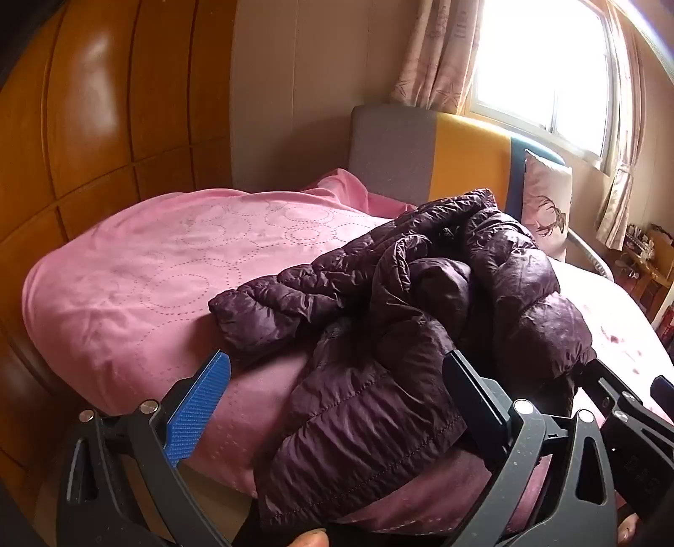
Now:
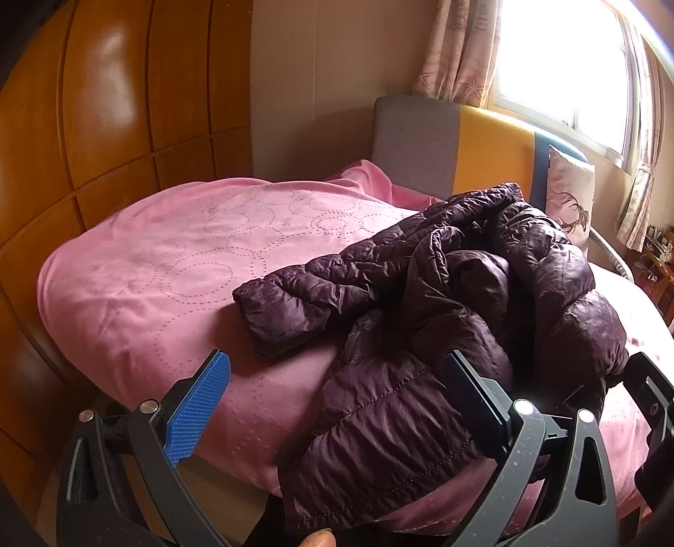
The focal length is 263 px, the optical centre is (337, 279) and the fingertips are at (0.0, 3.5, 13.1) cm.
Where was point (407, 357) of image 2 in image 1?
[370, 362]
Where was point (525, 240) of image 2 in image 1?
[488, 246]
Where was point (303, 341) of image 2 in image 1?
[274, 349]
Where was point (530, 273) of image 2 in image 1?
[490, 279]
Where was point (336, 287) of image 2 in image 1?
[306, 296]
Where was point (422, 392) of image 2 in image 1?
[381, 395]
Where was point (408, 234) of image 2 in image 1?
[377, 243]
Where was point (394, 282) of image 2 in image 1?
[362, 290]
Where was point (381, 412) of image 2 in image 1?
[342, 414]
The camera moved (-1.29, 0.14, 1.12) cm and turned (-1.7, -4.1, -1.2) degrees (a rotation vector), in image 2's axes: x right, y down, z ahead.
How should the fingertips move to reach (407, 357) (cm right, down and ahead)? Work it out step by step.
Same point in image 1: (370, 362)
Lens distortion: too large to triangulate
Depth ≈ 17.7 cm
Right of the camera ≈ 5.0 cm
Down from the camera ≈ 5.5 cm
From the fingertips = (right, down, depth) − fingertips = (5.0, 5.5, 17.7) − (0.0, 3.5, 13.1) = (5.0, 2.0, 4.6) cm
Between the fingers? no
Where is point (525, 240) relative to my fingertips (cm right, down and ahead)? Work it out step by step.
Same point in image 1: (488, 246)
Lens distortion: too large to triangulate
Depth ≈ 17.5 cm
Right of the camera ≈ 15.5 cm
Down from the camera ≈ -3.3 cm
From the fingertips = (right, down, depth) − fingertips = (15.5, -3.3, 17.5) − (0.0, 3.5, 13.1) = (15.5, -6.8, 4.4) cm
Between the fingers? no
